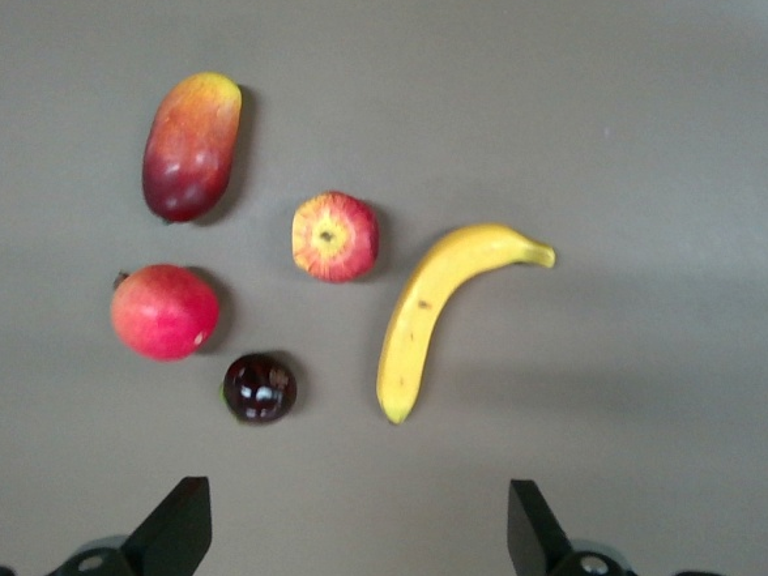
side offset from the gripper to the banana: 7 cm right.
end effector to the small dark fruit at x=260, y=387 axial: 24 cm.
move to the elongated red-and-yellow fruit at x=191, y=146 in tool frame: 14 cm left / 17 cm up / 23 cm forward.
